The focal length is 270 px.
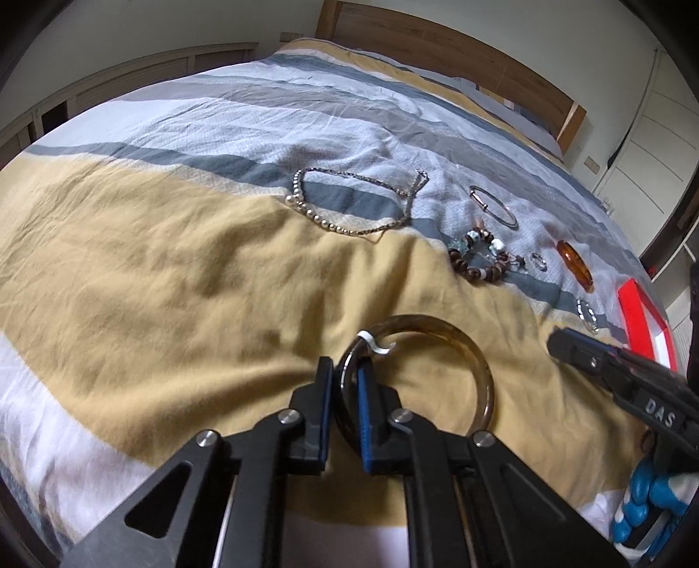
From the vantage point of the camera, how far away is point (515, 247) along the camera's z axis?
214mm

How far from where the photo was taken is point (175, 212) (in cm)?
13.8

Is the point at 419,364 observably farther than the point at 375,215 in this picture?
No

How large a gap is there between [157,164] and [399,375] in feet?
0.754

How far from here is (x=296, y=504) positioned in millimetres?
74

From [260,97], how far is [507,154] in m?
0.563

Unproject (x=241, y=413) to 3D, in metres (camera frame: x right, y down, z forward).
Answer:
(-0.037, 0.043, 0.084)

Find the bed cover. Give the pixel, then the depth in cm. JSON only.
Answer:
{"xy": [153, 280], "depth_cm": 10.9}

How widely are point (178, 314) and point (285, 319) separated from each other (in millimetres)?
50

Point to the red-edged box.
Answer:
[641,323]

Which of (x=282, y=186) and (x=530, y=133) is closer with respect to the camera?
(x=282, y=186)

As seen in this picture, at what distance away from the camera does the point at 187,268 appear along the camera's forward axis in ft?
0.389

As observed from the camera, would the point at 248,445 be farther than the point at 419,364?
No

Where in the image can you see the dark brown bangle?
(454,344)

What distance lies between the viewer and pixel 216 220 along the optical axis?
141 millimetres

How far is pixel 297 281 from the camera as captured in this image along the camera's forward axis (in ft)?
0.425

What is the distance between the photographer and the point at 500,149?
20.12 inches

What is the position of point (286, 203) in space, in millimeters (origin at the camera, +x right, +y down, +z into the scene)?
(-38, -58, 163)

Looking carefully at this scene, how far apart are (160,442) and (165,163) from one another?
0.658 ft

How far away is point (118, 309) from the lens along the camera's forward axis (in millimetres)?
94
